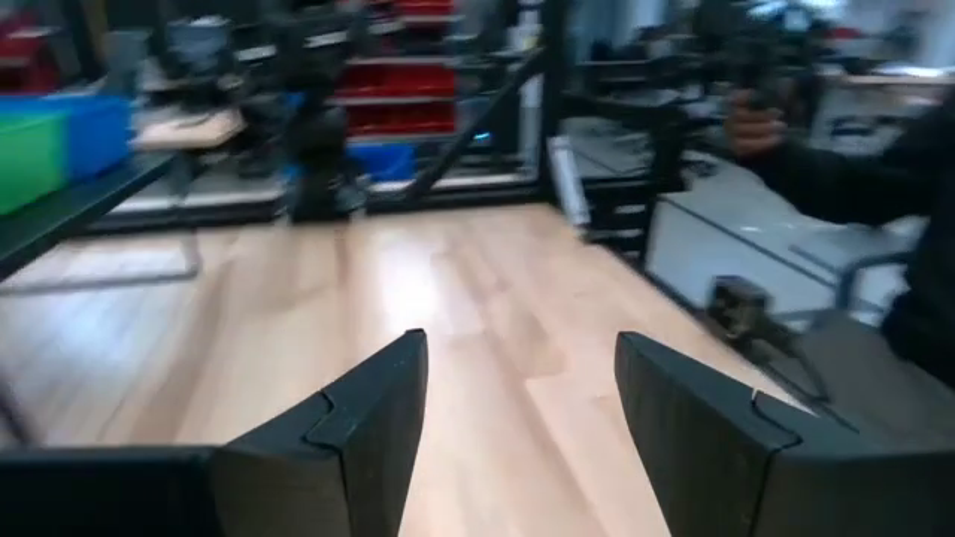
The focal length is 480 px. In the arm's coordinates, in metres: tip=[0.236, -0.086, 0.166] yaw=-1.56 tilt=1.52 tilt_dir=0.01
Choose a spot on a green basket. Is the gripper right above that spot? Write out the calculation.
Green basket: pixel (35, 132)
Where the gripper would land: below the picture
Gap right in the picture ≈ -0.343 m
Gap up in the picture ≈ 0.275 m
Picture right, in the arm's axes = (cos(yaw), sin(yaw)) = (cos(-1.56), sin(-1.56)) = (0.011, -1.000)
Picture up, in the arm's axes = (-sin(yaw), cos(yaw)) = (1.000, 0.011)
Move = gap right × picture right + gap up × picture up = -0.343 × (0.011, -1.000) + 0.275 × (1.000, 0.011) = (0.271, 0.346) m
Target = tip + move = (0.236, -0.086) + (0.271, 0.346) = (0.507, 0.260) m
Length of the move = √(0.271² + 0.346²) = 0.439 m
Lined up (within 0.02 m)? 0.439 ≥ 0.02, so no
